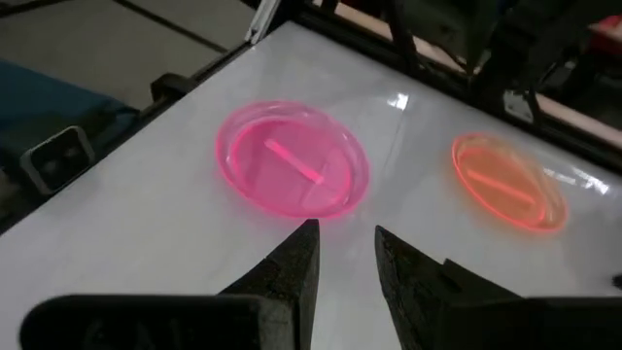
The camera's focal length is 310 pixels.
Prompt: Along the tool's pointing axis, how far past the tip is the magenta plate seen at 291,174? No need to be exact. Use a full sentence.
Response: Moving straight along its axis, the tool tip reaches the level of the magenta plate seen at 291,174 after 19 centimetres.

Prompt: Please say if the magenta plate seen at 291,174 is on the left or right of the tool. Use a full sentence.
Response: Relative to my fingers, the magenta plate seen at 291,174 is on my left.

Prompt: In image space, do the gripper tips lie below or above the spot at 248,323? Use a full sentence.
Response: The gripper tips appear above the spot at 248,323 in the image.

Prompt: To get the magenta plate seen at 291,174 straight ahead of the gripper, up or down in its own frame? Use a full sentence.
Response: For pointing at the magenta plate seen at 291,174, the required vertical shift in gripper coordinates is down.

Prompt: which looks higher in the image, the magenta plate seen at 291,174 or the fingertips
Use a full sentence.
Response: The magenta plate seen at 291,174 is higher in the image.

